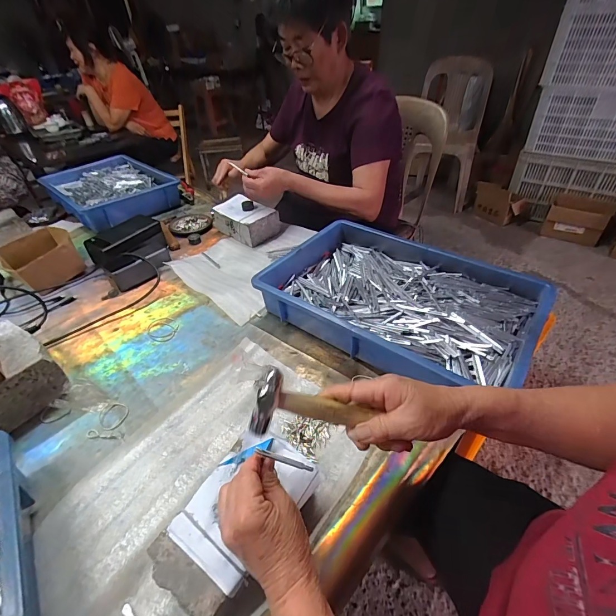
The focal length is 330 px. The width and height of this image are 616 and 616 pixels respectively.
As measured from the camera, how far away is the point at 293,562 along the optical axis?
269mm

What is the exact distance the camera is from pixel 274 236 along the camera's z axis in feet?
2.767

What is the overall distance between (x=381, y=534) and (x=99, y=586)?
0.973 feet

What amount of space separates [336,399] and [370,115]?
69.4cm

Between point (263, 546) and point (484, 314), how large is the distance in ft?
1.456

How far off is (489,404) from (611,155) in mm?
1649

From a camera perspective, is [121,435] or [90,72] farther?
[90,72]

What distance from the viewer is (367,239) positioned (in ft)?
2.317

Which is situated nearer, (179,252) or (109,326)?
(109,326)

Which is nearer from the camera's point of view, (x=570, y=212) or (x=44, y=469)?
(x=44, y=469)

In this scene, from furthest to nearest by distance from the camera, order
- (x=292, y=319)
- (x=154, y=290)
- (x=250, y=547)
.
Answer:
(x=154, y=290) > (x=292, y=319) > (x=250, y=547)

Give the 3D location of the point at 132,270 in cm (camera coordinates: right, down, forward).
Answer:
(-36.0, -7.7, 68.5)

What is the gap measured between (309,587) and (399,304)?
1.326 feet

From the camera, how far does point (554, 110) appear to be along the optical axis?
4.512 feet

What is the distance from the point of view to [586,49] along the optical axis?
3.864 feet

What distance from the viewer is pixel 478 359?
0.472 meters

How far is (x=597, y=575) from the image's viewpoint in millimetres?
200

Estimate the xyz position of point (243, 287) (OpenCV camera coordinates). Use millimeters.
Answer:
(-130, -42, 669)

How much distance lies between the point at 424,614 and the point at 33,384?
0.845 meters

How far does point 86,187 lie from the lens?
3.415ft

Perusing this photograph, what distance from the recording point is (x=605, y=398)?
30.1 cm

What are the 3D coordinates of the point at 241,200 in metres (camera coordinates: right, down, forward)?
(-0.168, -0.272, 0.842)

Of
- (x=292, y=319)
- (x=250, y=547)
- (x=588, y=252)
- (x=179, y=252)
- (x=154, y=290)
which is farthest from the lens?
(x=588, y=252)
